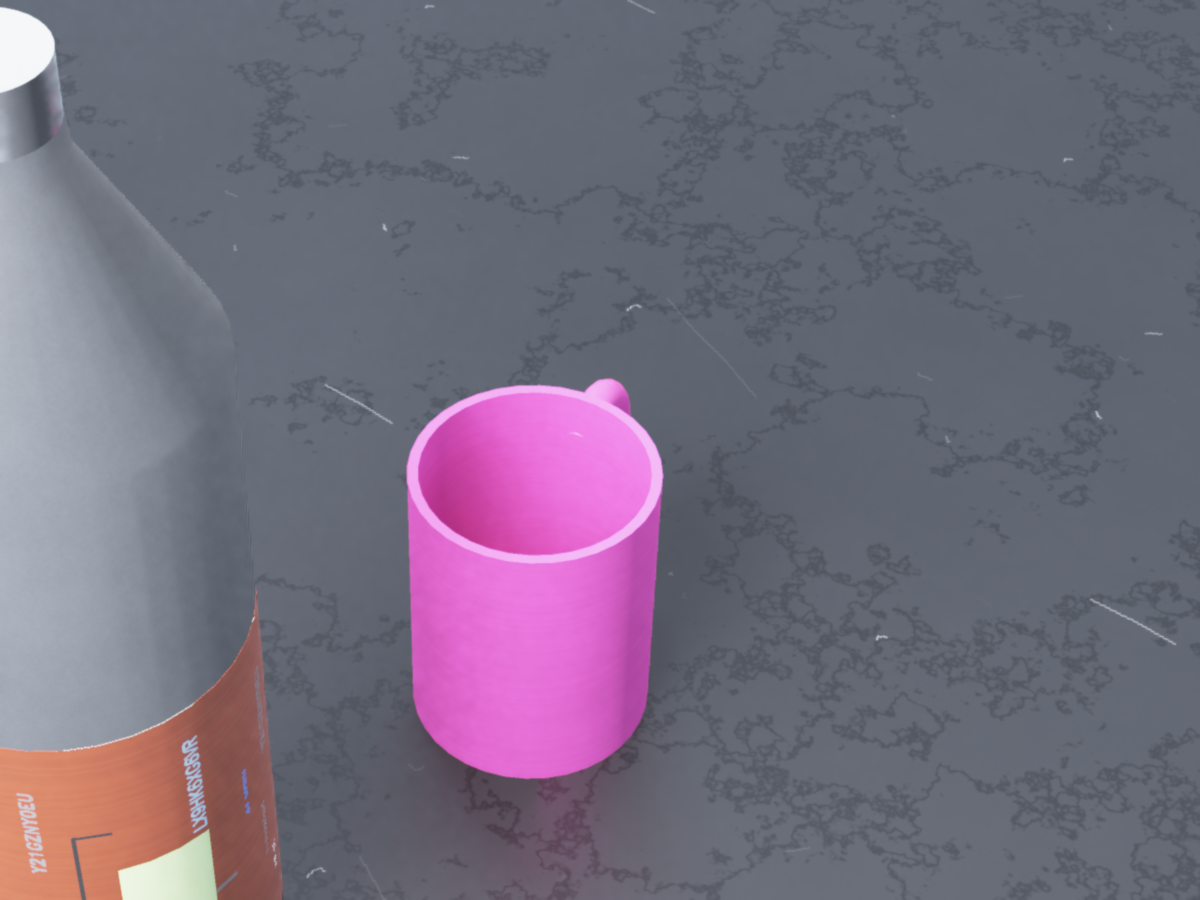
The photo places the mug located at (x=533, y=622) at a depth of 0.705m.
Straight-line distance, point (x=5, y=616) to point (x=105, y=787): 0.061m.
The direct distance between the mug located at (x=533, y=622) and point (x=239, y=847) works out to 0.123m.
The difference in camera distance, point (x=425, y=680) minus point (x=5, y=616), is 0.223m.
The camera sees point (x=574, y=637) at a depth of 0.712m.
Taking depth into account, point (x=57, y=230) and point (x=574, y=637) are 0.259m apart.
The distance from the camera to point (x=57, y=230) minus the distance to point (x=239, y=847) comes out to -0.123m.
